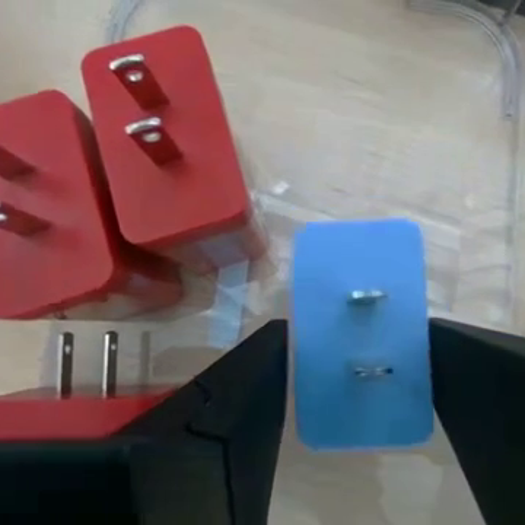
In this picture, how far from the camera is the pale blue cube? -> 0.090 metres.
Before grasping the pale blue cube, what lateral and vertical alignment move is needed? -> Left: 0.003 metres / up: 0.011 metres.
